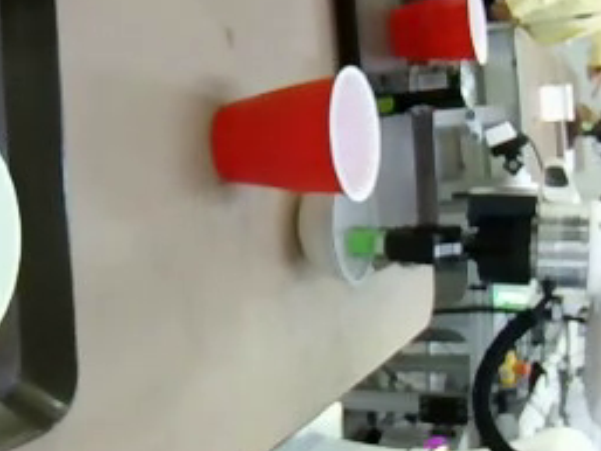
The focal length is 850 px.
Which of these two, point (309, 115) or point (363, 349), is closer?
point (309, 115)

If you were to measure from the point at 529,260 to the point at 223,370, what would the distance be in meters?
0.269

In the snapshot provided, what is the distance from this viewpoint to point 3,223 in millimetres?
366

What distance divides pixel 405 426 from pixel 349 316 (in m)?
2.258

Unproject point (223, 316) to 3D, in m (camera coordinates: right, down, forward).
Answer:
(-0.063, 0.076, 0.701)

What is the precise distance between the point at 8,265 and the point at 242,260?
369 mm

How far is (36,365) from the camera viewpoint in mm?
453

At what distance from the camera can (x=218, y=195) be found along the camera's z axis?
692 mm

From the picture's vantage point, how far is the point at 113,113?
0.556 m

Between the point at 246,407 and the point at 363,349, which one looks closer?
the point at 246,407

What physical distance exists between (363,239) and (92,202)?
16.49 inches

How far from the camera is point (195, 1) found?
2.178 feet

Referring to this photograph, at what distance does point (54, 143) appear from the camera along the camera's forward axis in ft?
1.443

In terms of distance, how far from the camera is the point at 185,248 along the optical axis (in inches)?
25.48

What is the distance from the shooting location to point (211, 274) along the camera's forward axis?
2.236ft

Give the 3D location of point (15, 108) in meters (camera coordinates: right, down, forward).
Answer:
(-0.153, -0.064, 0.438)

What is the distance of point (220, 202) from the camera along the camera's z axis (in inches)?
27.41

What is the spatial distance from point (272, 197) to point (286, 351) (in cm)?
15.1

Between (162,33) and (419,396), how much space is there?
2.668 metres

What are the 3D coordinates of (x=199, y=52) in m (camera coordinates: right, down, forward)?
(-0.078, -0.139, 0.668)

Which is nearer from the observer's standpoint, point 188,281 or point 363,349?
point 188,281
